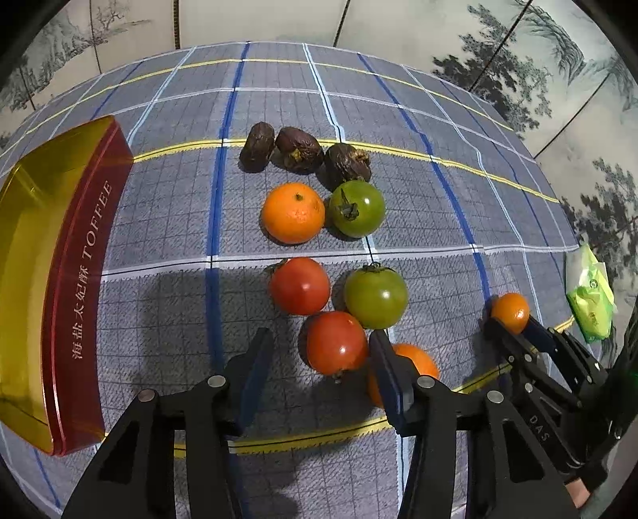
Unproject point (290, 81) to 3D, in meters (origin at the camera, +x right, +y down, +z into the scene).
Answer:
(-0.035, -0.234, 0.237)

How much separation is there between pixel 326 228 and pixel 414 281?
0.234 ft

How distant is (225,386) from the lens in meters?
0.068

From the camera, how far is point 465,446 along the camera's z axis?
0.408 feet

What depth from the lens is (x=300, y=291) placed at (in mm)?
120

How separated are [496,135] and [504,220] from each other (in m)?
0.277

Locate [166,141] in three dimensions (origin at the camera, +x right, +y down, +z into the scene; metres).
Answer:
(-0.137, -0.115, 0.167)

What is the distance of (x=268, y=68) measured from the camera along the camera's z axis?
246 mm

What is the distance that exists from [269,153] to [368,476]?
22.3 centimetres

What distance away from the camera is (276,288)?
0.121 meters

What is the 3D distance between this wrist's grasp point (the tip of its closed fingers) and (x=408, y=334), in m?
0.061

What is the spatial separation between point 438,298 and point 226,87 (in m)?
0.307

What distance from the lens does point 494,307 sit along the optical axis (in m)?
0.160

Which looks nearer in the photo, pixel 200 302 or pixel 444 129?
pixel 200 302

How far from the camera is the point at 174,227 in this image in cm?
14.2

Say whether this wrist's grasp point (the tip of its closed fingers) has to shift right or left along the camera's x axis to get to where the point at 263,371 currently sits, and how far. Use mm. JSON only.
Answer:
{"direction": "left", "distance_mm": 21}

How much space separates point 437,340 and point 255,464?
14.1 cm

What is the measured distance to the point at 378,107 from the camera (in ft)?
0.810

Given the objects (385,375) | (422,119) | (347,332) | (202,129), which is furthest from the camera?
(422,119)

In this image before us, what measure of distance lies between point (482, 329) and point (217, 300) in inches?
7.67

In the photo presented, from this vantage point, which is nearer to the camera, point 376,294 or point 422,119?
point 376,294

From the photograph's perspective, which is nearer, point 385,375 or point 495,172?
point 385,375

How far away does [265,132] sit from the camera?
0.481 ft

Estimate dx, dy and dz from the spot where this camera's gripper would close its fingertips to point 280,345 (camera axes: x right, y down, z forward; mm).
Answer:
(-21, 7, 0)

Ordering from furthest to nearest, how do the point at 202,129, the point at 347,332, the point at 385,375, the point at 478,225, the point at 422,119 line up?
the point at 422,119, the point at 478,225, the point at 202,129, the point at 347,332, the point at 385,375

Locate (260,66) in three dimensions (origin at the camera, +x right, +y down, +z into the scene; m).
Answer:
(-0.081, -0.279, 0.244)

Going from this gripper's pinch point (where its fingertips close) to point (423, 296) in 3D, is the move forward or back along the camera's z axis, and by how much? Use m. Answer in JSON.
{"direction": "forward", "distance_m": 0.030}
